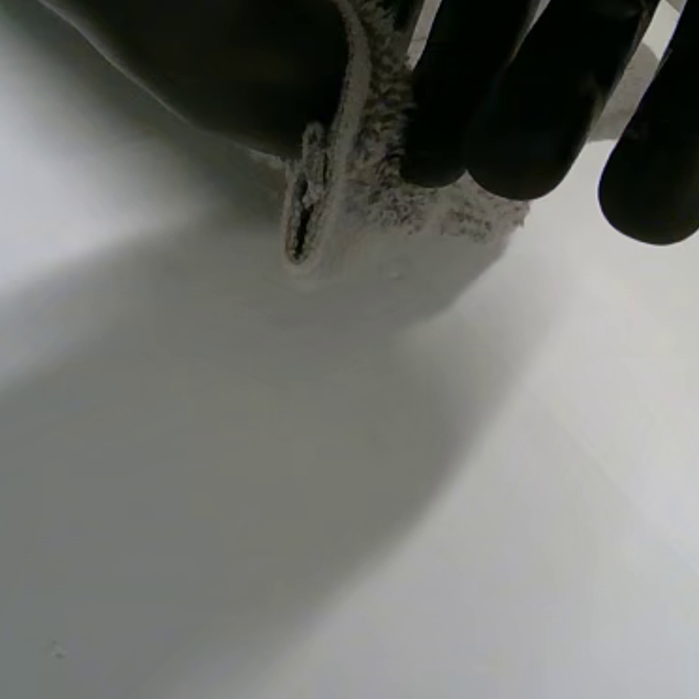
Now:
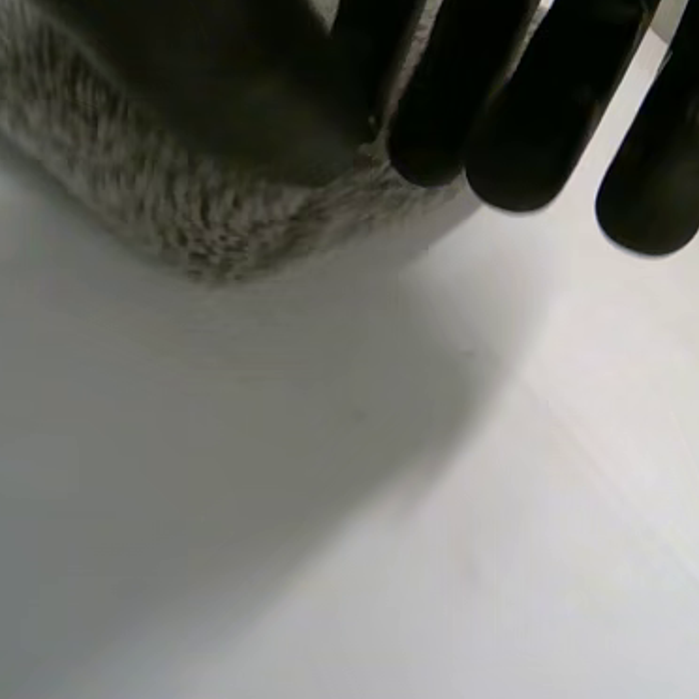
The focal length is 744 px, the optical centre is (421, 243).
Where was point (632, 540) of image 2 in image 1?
[681, 385]
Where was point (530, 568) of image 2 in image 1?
[588, 391]
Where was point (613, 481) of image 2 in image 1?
[665, 339]
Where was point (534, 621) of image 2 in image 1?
[590, 428]
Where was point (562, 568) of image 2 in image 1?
[616, 395]
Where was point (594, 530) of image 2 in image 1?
[646, 373]
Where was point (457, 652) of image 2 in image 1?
[525, 439]
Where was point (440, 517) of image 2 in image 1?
[512, 344]
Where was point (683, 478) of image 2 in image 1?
out of view
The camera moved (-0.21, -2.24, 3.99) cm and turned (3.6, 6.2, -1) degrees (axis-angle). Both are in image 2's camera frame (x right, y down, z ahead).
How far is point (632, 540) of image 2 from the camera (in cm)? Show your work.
In image 1: (681, 385)
Lens distortion: small
Corrected for the turn = (681, 385) rotated by (-3.6, -6.2, 1) degrees = (594, 433)
Shift in y = 433 − 540 = -107 px
Pixels from centre = 433 − 243 = 190 px
Depth = (focal length × move down − pixels from centre × move ahead) ÷ shift = (744 × (-2.24) − 190 × 3.99) ÷ (-107) = (-1666.56 − 758.1) ÷ (-107) = -2424.66 ÷ (-107) = 22.7 cm
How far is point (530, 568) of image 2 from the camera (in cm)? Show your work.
In image 1: (588, 391)
Lens distortion: small
Corrected for the turn = (588, 391) rotated by (-3.6, -6.2, 1) degrees = (504, 439)
Shift in y = 439 − 568 = -129 px
Pixels from centre = 439 − 243 = 196 px
Depth = (focal length × move down − pixels from centre × move ahead) ÷ shift = (744 × (-2.24) − 196 × 3.99) ÷ (-129) = (-1666.56 − 782.04) ÷ (-129) = -2448.6 ÷ (-129) = 19.0 cm
